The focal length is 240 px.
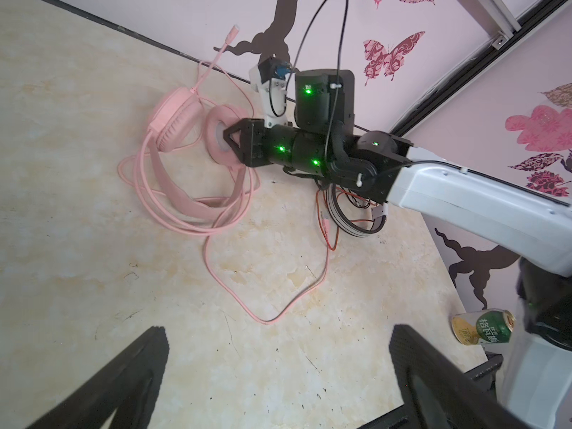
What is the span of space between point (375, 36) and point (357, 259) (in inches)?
22.29

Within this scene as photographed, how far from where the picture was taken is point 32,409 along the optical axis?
0.224 metres

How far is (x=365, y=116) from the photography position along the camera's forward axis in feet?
2.931

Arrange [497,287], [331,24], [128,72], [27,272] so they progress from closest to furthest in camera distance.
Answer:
[27,272] < [128,72] < [331,24] < [497,287]

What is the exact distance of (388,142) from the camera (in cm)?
30.7

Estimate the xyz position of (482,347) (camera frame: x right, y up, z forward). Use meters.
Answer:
(0.535, -0.338, 0.690)

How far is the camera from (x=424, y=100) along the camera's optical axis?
886 mm

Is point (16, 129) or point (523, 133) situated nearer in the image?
point (16, 129)

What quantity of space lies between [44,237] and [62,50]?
320mm

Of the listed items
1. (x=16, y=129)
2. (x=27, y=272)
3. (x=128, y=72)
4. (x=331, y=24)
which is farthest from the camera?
(x=331, y=24)

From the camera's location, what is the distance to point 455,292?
71.0 centimetres

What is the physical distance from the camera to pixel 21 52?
0.347 metres

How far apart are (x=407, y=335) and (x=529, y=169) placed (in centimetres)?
85.4

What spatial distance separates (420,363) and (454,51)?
969 millimetres

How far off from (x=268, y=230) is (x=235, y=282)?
0.375ft

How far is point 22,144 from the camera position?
30.1cm

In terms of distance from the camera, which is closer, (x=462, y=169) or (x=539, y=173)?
(x=462, y=169)

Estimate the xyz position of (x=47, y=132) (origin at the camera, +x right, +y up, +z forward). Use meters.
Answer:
(-0.338, 0.108, 0.322)

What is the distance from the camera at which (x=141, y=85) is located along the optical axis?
17.38 inches

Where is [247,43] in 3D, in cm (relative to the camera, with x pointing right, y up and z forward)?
(-9.7, 40.6, 58.7)

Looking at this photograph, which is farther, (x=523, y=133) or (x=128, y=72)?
(x=523, y=133)

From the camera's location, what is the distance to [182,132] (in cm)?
37.6

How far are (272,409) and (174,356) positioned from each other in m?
0.149
